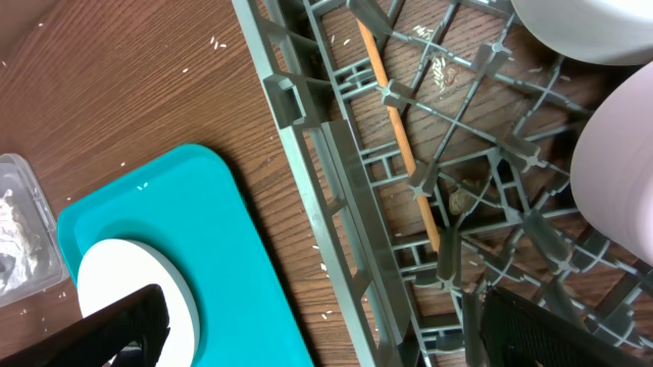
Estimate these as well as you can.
1. How far is the teal tray at (x=182, y=214) laterally from where the fingertips are?
Options: right: 15 centimeters | left: 15 centimeters
left: 15 centimeters
2. In gripper-forward terms, how far away is the teal tray at (x=182, y=214) from the tips?
Options: 107 centimeters | 24 centimeters | 50 centimeters | 228 centimeters
24 centimeters
